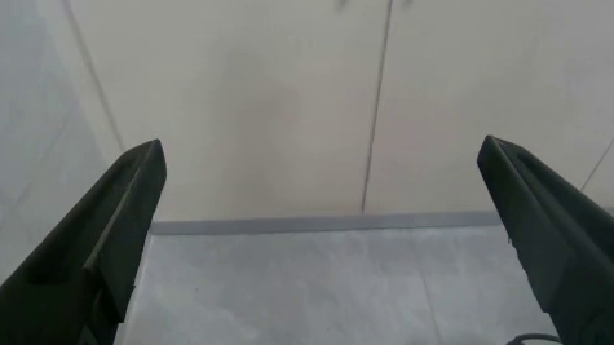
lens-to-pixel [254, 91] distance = 60 cm
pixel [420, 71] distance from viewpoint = 60 cm
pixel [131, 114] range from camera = 62 cm
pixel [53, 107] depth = 54 cm
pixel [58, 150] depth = 56 cm
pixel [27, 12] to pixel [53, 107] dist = 12 cm
